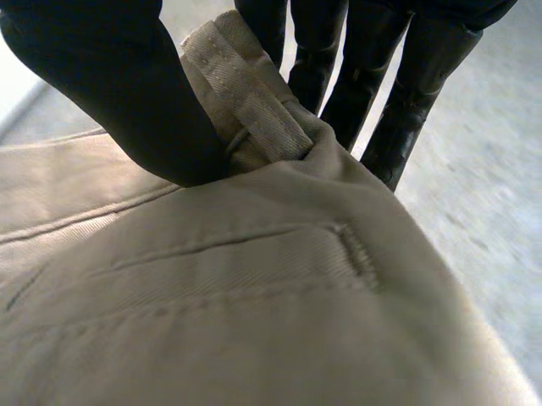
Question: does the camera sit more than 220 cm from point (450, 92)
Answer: no

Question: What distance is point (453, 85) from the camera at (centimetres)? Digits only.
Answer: 89.7

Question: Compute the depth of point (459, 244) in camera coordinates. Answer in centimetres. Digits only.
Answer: 70.4

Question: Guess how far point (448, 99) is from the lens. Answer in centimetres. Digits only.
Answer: 87.0

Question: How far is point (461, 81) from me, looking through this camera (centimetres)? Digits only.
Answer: 89.9

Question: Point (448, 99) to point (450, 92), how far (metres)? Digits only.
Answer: 0.029

